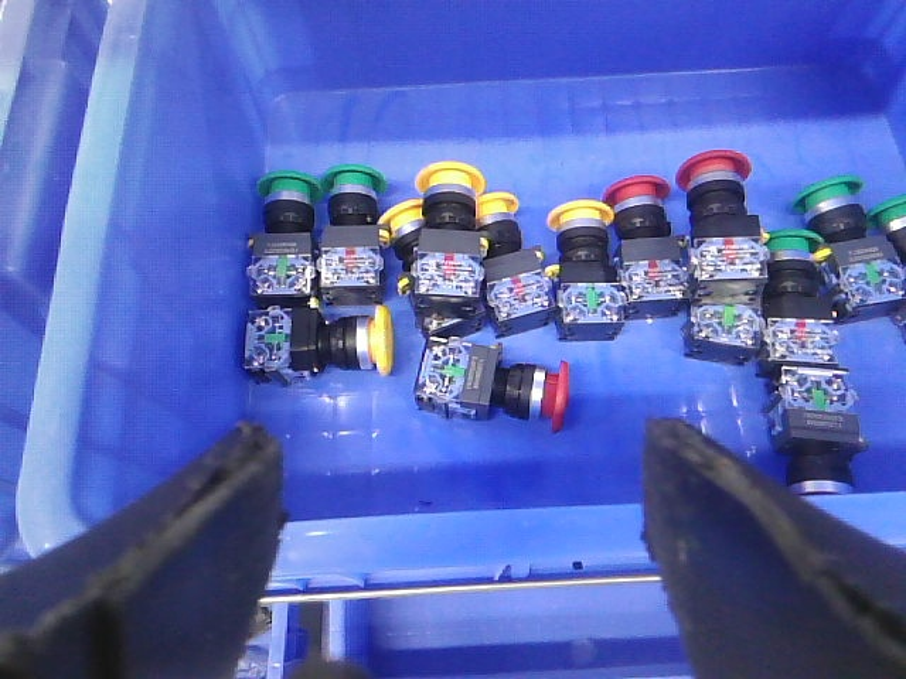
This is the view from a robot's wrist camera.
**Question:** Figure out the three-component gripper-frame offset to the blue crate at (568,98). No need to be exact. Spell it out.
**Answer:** Right eight centimetres, up four centimetres, forward thirty-eight centimetres

